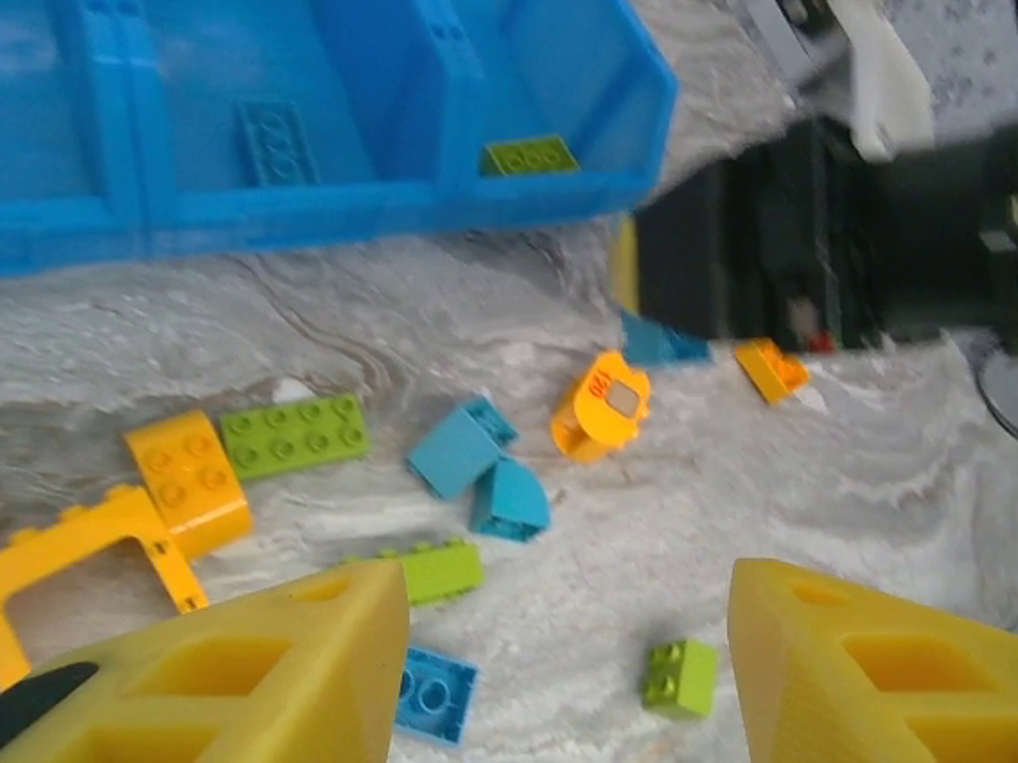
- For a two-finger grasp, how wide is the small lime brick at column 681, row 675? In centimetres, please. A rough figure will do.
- 4 centimetres
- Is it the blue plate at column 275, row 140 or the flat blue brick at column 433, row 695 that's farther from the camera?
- The blue plate
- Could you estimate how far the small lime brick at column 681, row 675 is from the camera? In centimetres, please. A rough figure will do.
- 34 centimetres
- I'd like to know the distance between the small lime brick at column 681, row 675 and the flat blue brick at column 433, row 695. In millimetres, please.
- 120 millimetres
